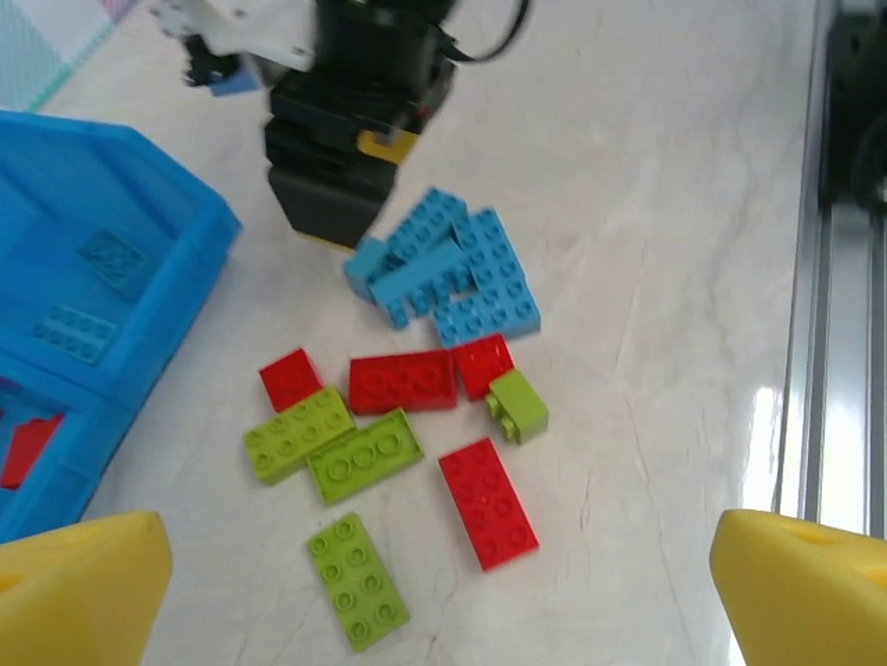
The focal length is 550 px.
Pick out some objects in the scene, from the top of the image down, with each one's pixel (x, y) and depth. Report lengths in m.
blue toy brick: [431, 221]; 0.382 m
blue plastic bin: [110, 249]; 0.411 m
blue toy brick: [491, 254]; 0.362 m
blue toy brick: [121, 265]; 0.402 m
blue toy brick: [426, 282]; 0.347 m
blue toy brick: [510, 310]; 0.341 m
blue toy brick: [83, 336]; 0.380 m
red toy brick: [480, 361]; 0.328 m
red toy brick: [426, 380]; 0.326 m
red toy brick: [290, 380]; 0.340 m
green toy brick: [512, 401]; 0.300 m
green toy brick: [280, 447]; 0.318 m
green toy brick: [359, 459]; 0.322 m
blue toy brick: [63, 482]; 0.304 m
red toy brick: [492, 516]; 0.285 m
green toy brick: [367, 605]; 0.282 m

